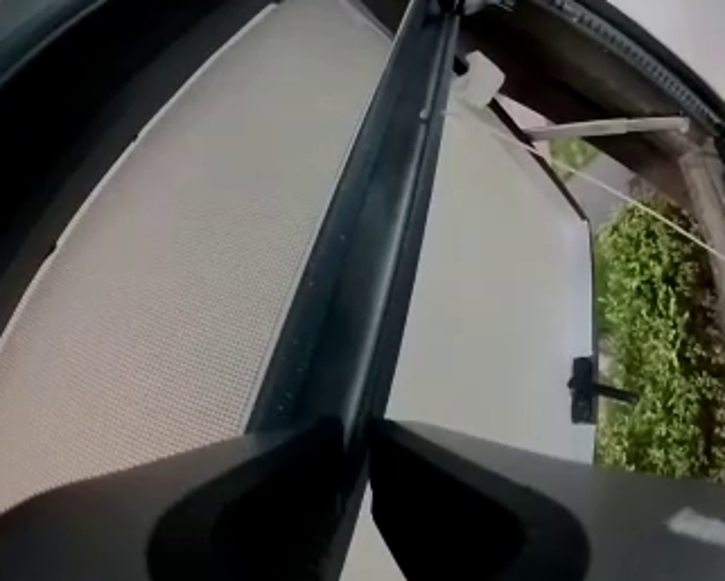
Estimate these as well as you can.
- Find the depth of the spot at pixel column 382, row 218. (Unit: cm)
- About 13.3 centimetres
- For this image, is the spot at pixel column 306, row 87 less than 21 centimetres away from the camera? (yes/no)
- No
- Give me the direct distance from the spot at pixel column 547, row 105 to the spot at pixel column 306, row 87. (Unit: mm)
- About 490 millimetres
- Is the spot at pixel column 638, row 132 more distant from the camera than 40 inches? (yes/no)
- No
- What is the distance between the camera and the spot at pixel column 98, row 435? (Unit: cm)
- About 18.3 centimetres
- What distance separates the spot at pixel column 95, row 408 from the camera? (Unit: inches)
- About 7.3 inches
